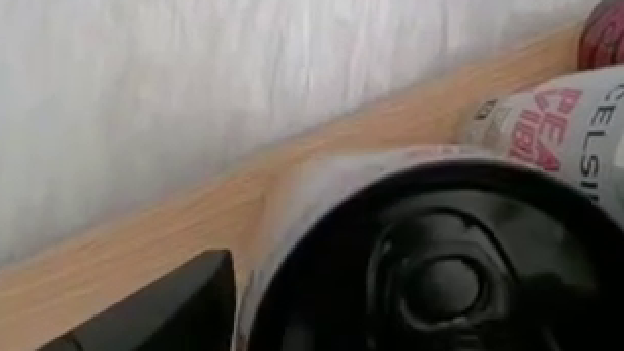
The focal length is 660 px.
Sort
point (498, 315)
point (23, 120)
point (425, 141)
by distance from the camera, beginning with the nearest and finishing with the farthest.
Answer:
point (498, 315), point (425, 141), point (23, 120)

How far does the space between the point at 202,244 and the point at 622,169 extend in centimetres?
14.3

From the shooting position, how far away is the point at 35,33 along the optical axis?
0.881ft

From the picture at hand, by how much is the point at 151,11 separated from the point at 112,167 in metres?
0.065

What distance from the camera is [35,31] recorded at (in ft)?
0.881

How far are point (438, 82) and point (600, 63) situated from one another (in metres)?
0.059

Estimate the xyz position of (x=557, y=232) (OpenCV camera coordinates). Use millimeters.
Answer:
(34, 8, 91)

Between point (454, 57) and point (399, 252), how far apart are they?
21.6 cm

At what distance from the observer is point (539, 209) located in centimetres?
9.1

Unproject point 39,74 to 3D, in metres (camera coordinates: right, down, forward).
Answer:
(-0.106, -0.040, 0.269)

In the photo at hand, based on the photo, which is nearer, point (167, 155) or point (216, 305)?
point (216, 305)

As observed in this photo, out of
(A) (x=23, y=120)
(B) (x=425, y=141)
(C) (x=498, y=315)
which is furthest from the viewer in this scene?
(A) (x=23, y=120)

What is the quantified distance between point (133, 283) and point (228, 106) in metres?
0.085

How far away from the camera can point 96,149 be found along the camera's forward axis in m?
0.273

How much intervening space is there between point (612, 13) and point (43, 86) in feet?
0.719

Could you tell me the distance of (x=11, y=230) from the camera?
0.886 ft

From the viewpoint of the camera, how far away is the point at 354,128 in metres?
0.241

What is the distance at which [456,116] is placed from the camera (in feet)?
0.802

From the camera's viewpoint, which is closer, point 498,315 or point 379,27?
point 498,315

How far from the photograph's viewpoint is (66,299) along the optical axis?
230mm

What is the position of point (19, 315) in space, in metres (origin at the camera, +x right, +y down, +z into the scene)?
(-0.097, 0.047, 0.228)

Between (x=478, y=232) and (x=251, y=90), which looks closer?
(x=478, y=232)

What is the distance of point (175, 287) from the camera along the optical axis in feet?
0.302
